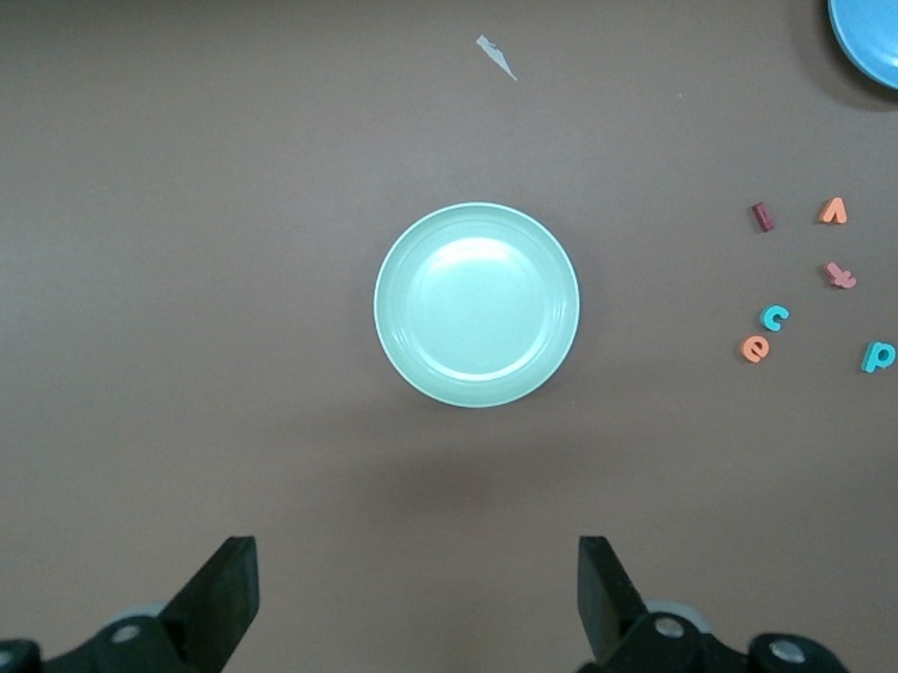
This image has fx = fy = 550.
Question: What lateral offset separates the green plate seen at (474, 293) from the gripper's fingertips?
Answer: 31 millimetres right, roughly.

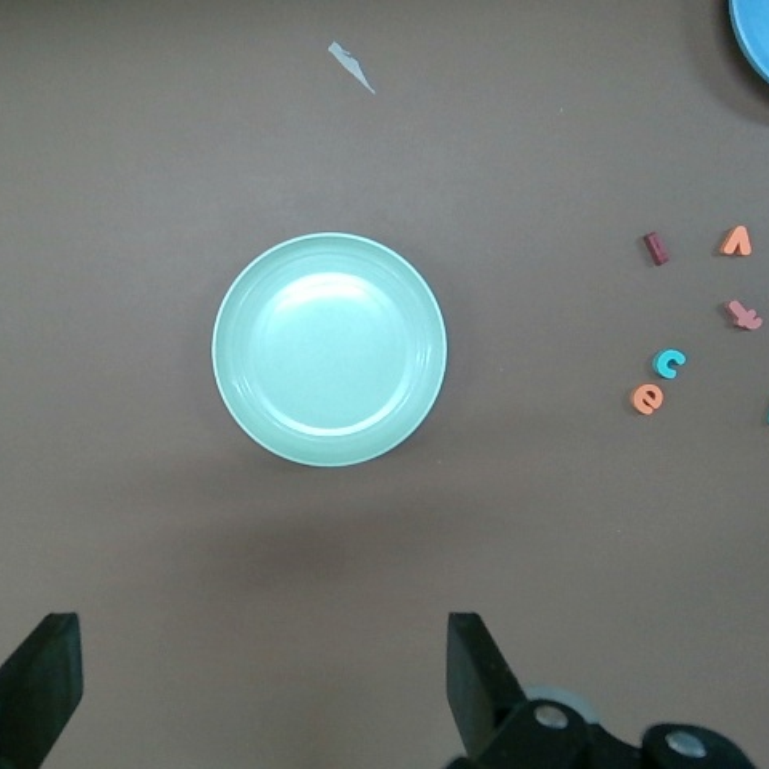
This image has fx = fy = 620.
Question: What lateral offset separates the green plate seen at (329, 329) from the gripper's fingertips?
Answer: 31 millimetres right, roughly.

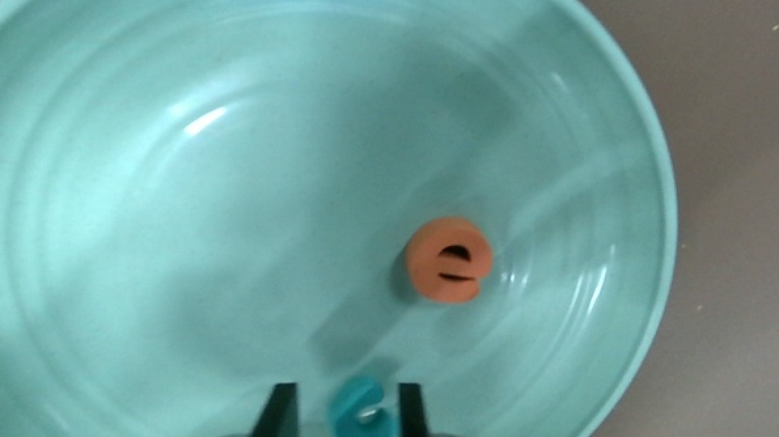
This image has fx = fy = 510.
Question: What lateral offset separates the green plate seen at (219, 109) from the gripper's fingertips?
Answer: 29 millimetres left, roughly.

